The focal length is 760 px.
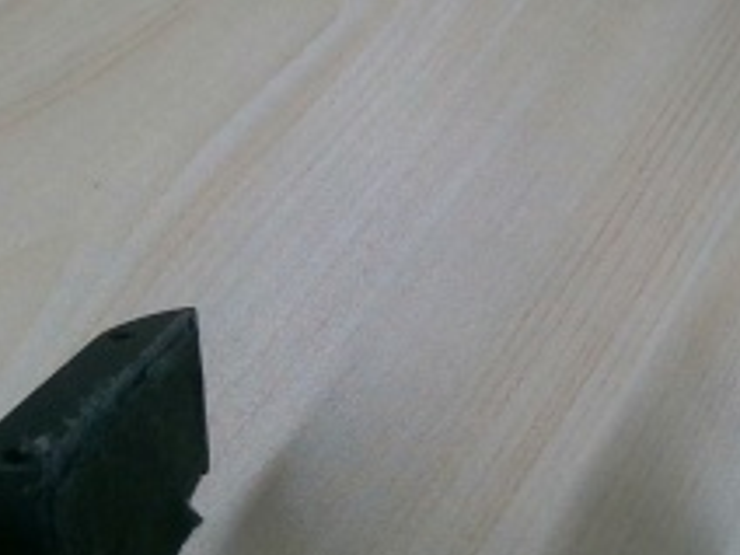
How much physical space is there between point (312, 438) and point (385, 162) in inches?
2.14

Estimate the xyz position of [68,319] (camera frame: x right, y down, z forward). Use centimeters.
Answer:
(-5.0, 0.7, 13.0)

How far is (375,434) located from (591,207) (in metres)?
0.058

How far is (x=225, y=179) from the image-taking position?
5.62 inches

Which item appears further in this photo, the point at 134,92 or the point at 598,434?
the point at 134,92

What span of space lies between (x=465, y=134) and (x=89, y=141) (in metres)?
0.072

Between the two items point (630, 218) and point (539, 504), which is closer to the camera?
point (539, 504)

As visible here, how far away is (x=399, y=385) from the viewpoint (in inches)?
4.81

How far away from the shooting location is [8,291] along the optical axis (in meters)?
0.133

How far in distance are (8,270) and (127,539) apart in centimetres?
7.5

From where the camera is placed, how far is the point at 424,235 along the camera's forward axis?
13.6cm

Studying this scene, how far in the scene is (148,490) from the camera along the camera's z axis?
80mm

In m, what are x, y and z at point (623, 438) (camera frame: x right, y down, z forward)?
(0.040, 0.026, 0.116)

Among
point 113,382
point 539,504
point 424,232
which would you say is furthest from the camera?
point 424,232

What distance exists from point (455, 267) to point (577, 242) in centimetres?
2.3

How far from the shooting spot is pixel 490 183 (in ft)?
0.462

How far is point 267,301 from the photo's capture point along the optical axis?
0.428 ft

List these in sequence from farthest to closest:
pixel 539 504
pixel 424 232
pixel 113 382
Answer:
pixel 424 232
pixel 539 504
pixel 113 382

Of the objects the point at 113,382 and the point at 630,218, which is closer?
the point at 113,382

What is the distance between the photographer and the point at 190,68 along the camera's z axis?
15.6 centimetres

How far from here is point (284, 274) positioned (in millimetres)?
133

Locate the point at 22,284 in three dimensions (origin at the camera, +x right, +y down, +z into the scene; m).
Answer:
(-0.059, 0.001, 0.134)
